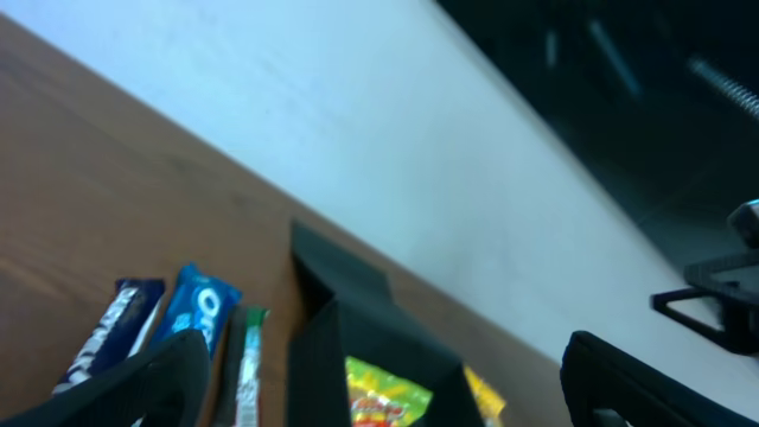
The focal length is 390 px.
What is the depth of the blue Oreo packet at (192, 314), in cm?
30.3
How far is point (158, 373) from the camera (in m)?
0.08
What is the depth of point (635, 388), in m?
0.07
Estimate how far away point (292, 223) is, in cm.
58.6
